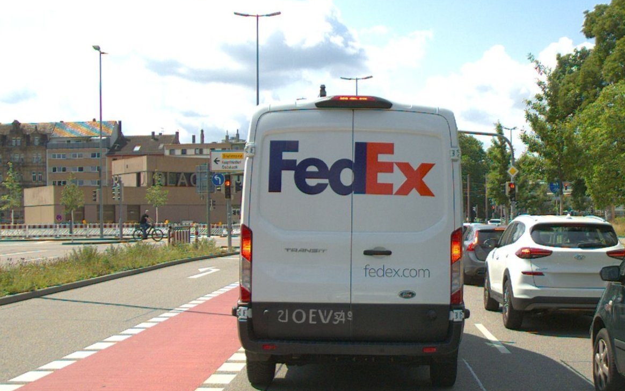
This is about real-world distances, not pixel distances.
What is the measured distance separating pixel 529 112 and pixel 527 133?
1690 millimetres

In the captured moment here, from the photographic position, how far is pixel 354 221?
23.9ft

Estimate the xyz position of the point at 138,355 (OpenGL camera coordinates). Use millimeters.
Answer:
(-1959, -1733, -9986)

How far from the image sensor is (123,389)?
26.5ft

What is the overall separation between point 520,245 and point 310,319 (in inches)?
237

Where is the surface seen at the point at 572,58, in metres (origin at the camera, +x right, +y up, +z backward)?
(23.69, 11.89, -77.95)

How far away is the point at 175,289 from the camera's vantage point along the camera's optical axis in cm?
1918

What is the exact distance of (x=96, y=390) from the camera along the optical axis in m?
7.97

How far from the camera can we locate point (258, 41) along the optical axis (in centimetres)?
4946

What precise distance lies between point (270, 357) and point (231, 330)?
5210mm

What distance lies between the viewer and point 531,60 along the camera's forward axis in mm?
27063

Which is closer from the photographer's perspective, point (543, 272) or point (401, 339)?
point (401, 339)

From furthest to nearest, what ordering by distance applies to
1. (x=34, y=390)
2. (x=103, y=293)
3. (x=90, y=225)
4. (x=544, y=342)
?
1. (x=90, y=225)
2. (x=103, y=293)
3. (x=544, y=342)
4. (x=34, y=390)

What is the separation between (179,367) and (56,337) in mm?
3018

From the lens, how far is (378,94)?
7.29 m

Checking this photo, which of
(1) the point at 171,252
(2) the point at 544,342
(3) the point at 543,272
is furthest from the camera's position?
(1) the point at 171,252

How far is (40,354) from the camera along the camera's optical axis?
33.3ft

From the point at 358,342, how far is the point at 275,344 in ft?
2.27

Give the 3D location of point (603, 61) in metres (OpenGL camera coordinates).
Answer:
(23.37, 10.30, -68.34)

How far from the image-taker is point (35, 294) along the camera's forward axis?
1703 cm

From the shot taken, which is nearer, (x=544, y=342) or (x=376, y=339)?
(x=376, y=339)

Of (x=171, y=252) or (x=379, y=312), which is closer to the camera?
(x=379, y=312)

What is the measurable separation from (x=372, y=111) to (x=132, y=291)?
489 inches
